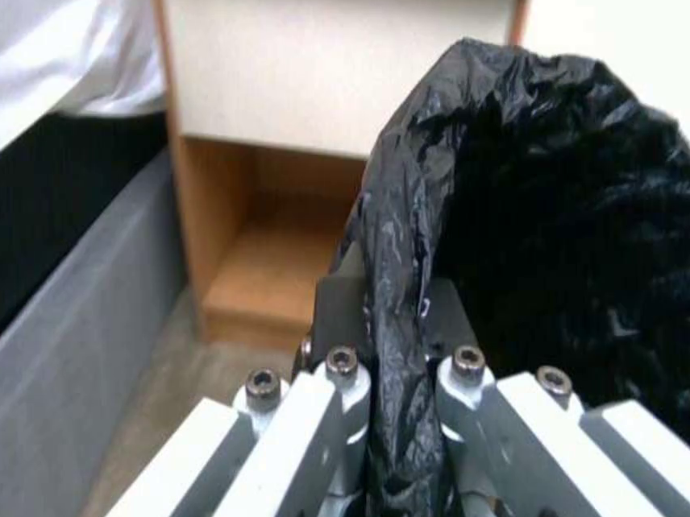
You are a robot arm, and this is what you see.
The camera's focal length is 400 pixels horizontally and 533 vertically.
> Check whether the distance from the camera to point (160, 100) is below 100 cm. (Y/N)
Y
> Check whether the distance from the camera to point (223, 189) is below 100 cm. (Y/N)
Y
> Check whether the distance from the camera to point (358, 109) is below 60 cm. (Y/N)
Y
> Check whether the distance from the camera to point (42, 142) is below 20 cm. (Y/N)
N
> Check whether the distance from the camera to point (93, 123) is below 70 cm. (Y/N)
Y
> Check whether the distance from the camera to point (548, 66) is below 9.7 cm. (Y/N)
N
